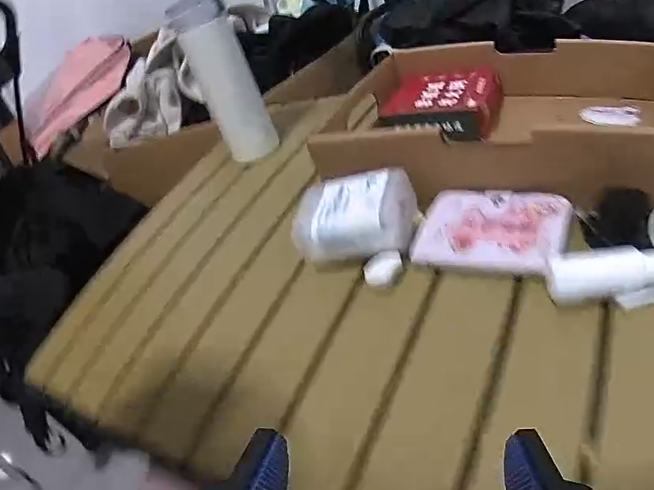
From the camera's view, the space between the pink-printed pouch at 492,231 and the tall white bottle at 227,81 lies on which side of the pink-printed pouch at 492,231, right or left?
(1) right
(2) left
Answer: 2
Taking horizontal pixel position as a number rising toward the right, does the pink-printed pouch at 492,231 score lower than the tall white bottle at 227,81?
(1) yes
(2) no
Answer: 2
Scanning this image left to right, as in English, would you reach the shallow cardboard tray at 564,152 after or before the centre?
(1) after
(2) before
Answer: 1
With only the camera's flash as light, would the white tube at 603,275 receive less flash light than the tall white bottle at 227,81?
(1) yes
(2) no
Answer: 2
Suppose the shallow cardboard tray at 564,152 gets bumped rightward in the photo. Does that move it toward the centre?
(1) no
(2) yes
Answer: 1
